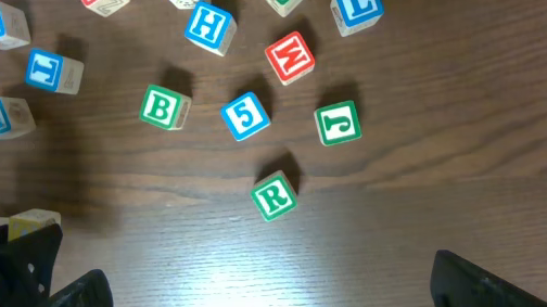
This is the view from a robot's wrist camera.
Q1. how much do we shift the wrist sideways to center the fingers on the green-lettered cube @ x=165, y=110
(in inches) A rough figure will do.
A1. The left-right offset of the green-lettered cube @ x=165, y=110 with respect to the end effector is 3 inches to the left.

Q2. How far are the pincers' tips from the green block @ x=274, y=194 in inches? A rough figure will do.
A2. Distance from the claw tips to the green block @ x=274, y=194 is estimated at 8 inches.

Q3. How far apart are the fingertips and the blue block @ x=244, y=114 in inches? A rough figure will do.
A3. The distance separating the blue block @ x=244, y=114 from the fingertips is 8 inches.

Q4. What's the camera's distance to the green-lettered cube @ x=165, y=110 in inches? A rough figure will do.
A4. The distance from the camera to the green-lettered cube @ x=165, y=110 is 11 inches.

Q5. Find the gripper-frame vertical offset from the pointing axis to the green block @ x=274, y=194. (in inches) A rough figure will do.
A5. The TCP, moving up or down in the gripper frame to center on the green block @ x=274, y=194, needs to go 3 inches down.

